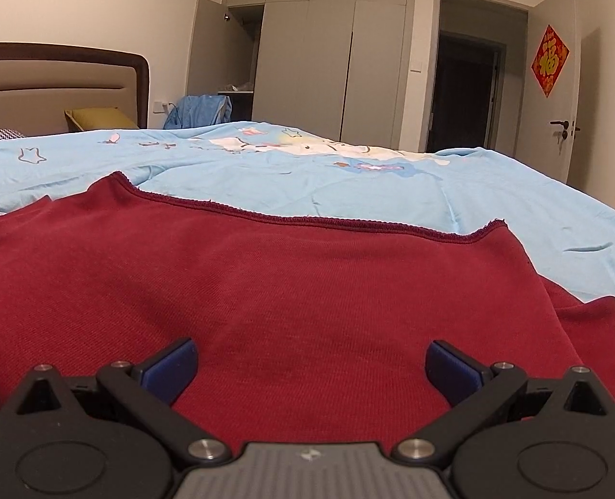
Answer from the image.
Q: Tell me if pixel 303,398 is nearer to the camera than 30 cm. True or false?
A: true
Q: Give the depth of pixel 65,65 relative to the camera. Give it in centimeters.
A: Roughly 143.1 cm.
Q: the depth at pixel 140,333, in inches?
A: Depth: 5.9 in.
